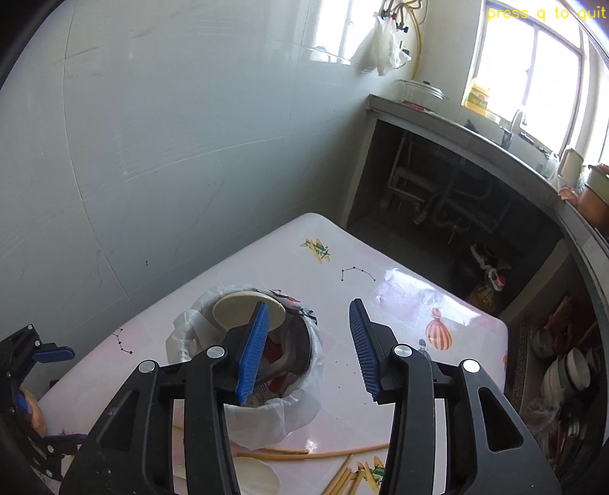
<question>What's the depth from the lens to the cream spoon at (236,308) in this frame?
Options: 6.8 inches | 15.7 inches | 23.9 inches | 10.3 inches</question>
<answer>6.8 inches</answer>
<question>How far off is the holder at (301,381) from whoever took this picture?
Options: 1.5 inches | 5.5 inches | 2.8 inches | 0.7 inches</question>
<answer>5.5 inches</answer>
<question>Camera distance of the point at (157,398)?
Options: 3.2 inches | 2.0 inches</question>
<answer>2.0 inches</answer>
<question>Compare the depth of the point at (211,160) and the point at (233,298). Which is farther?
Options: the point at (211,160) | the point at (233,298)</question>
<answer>the point at (211,160)</answer>
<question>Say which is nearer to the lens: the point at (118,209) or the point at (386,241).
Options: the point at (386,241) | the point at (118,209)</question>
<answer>the point at (118,209)</answer>
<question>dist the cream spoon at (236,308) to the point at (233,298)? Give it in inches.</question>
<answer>0.4 inches.</answer>
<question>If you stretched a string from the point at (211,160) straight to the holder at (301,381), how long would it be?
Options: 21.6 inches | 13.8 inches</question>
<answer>21.6 inches</answer>
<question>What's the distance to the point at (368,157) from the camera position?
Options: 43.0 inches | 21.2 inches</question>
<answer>43.0 inches</answer>
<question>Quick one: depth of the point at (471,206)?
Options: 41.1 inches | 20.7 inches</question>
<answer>41.1 inches</answer>
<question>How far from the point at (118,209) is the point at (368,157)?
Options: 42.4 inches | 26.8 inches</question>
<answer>42.4 inches</answer>
